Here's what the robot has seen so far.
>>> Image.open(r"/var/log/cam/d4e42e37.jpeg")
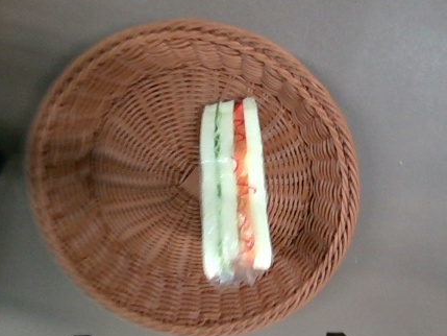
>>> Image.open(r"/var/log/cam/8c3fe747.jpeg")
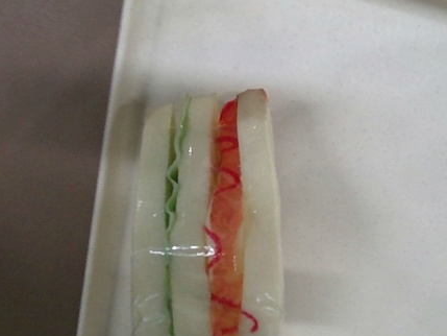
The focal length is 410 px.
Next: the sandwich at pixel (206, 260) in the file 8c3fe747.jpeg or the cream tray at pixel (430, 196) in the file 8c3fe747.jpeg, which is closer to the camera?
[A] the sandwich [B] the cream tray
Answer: A
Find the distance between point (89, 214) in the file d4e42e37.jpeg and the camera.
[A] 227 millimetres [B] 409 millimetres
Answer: B
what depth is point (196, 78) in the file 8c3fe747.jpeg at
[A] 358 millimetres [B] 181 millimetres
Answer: B
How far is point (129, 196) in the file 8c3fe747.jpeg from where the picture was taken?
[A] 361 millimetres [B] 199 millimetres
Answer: B
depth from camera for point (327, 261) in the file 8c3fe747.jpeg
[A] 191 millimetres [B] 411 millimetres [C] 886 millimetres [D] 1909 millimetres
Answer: A
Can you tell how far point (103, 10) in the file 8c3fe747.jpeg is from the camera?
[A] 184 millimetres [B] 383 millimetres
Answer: A
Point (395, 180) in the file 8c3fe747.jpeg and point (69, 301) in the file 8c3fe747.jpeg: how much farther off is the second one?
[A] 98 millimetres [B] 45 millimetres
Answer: B
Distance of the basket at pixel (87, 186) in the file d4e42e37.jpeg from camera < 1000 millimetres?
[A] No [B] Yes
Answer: B
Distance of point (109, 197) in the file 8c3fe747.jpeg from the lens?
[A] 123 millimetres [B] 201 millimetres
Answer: B
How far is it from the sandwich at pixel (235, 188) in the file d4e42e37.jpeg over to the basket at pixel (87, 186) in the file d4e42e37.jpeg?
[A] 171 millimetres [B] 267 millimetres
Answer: A
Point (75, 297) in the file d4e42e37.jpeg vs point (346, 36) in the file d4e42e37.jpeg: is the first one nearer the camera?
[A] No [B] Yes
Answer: A
